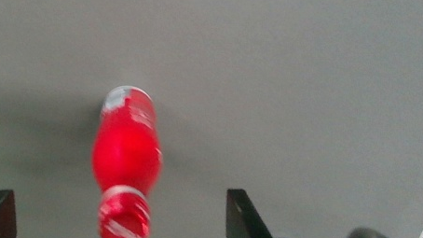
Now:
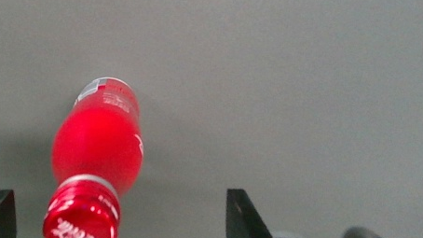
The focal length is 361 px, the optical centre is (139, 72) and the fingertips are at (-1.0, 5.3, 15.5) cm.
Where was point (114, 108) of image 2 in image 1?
[140, 126]
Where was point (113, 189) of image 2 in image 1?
[144, 196]
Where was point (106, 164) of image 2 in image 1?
[138, 177]
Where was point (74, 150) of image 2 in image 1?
[112, 164]
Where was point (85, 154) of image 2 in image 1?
[121, 168]
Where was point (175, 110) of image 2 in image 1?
[184, 116]
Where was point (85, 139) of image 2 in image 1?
[120, 155]
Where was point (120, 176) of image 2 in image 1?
[146, 182]
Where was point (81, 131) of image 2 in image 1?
[116, 147]
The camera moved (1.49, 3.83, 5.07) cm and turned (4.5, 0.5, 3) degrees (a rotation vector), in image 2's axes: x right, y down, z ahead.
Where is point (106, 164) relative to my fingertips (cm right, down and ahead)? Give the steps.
Same point in image 1: (138, 177)
Lens distortion: small
Without the rotation = (138, 177) rotated by (-4.5, -0.5, -3) degrees = (141, 209)
Shift in y = 209 - 164 = 45 px
Pixels from centre = 209 - 72 = 137 px
Depth = (focal length · move down - pixels from centre · move ahead) / shift = (361 · 3.83 - 137 · 5.07) / 45 = (1382.63 - 694.59) / 45 = 688.04 / 45 = 15.3 cm
Right of the camera = (x - centre x) · depth / focal length = (106 - 139) · 15.3 / 361 = -1.4 cm
Down from the camera = (y - centre y) · depth / focal length = (164 - 72) · 15.3 / 361 = 3.9 cm
From the fingertips = (right, down, depth) - fingertips = (-1.4, 3.9, 15.3) - (-1.0, 5.3, 15.5) = (-0.4, -1.4, -0.2) cm
Would closing now pinch that exact spot? maybe
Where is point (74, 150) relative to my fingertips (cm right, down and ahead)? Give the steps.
Same point in image 1: (112, 164)
Lens distortion: small
Without the rotation = (112, 164) rotated by (-4.5, -0.5, -3) degrees = (114, 196)
Shift in y = 196 - 150 = 46 px
Pixels from centre = 196 - 72 = 124 px
Depth = (focal length · move down - pixels from centre · move ahead) / shift = (361 · 3.83 - 124 · 5.07) / 46 = (1382.63 - 628.68) / 46 = 753.95 / 46 = 16.4 cm
Right of the camera = (x - centre x) · depth / focal length = (74 - 139) · 16.4 / 361 = -3.0 cm
Down from the camera = (y - centre y) · depth / focal length = (150 - 72) · 16.4 / 361 = 3.5 cm
From the fingertips = (right, down, depth) - fingertips = (-3.0, 3.5, 16.4) - (-1.0, 5.3, 15.5) = (-2.0, -1.8, 0.9) cm
Would closing now pinch that exact spot? maybe
